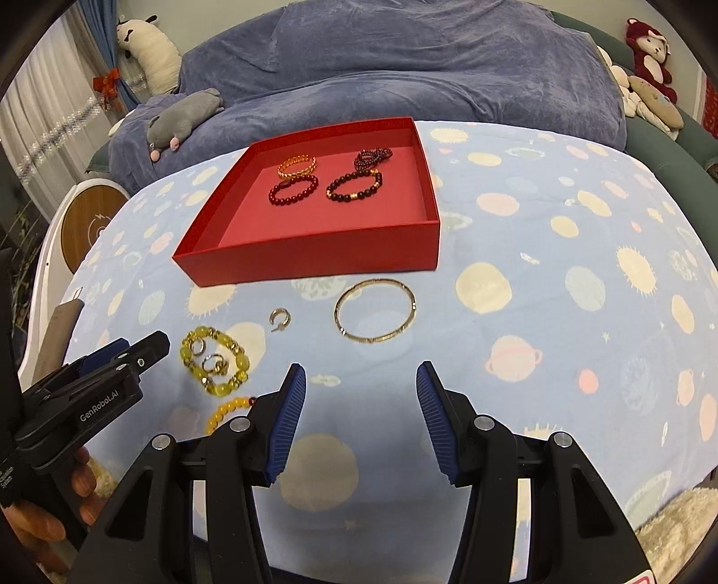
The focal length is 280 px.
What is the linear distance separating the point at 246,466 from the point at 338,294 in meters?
0.17

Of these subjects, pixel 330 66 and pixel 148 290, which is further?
pixel 330 66

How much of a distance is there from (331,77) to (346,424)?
1307 mm

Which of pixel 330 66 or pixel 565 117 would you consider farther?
pixel 330 66

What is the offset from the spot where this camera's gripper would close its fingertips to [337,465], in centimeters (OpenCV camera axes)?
(-1.5, 6.4, 2.2)

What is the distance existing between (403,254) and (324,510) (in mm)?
187

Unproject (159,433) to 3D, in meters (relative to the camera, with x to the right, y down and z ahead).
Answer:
(-0.174, 0.113, 0.175)

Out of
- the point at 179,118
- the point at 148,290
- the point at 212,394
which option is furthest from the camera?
the point at 179,118

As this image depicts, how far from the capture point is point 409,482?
13.8 cm

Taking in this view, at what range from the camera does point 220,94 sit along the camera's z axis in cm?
98.7

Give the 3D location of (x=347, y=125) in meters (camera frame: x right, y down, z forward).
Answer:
(-0.018, -0.244, 0.329)

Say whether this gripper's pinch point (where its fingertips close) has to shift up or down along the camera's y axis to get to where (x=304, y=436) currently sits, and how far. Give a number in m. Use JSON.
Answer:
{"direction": "down", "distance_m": 0.051}

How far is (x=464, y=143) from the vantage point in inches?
13.57

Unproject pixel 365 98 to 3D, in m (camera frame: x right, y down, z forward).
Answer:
(0.017, -0.650, 0.715)

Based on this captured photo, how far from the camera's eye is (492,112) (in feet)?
2.15

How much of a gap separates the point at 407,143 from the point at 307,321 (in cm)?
29.2

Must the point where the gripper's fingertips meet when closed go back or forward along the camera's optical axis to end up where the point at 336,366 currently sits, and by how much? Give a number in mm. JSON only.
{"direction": "forward", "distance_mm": 60}

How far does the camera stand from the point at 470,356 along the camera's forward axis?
0.578ft

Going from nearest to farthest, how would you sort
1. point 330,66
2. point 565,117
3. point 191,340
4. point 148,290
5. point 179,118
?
1. point 191,340
2. point 148,290
3. point 565,117
4. point 179,118
5. point 330,66

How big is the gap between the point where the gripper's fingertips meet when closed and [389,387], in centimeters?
5.2

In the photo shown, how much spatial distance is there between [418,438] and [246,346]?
0.15 m

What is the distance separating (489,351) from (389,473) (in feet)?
0.34

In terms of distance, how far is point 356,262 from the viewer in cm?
21.7

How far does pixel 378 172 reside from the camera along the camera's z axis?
308mm

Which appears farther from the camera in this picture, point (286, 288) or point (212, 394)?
point (286, 288)

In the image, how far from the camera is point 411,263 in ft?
0.70

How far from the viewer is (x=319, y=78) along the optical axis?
3.052 feet
